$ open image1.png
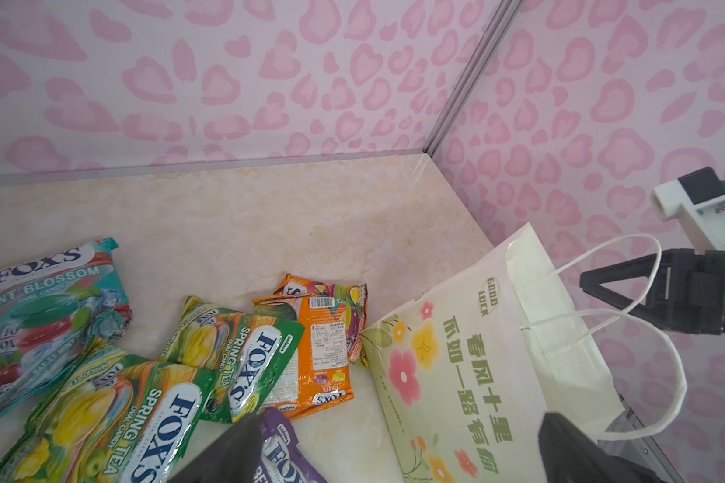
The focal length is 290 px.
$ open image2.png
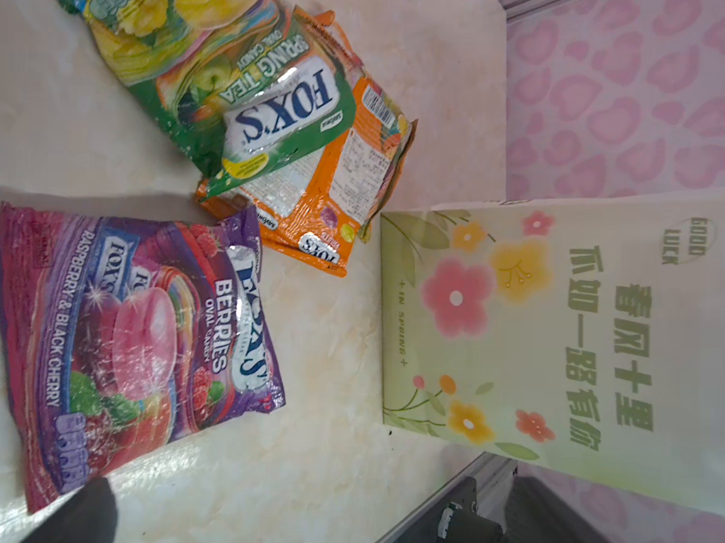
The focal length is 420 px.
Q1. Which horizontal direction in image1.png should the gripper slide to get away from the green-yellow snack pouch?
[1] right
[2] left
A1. [1]

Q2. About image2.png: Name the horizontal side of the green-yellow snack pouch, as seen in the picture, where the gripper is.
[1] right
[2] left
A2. [1]

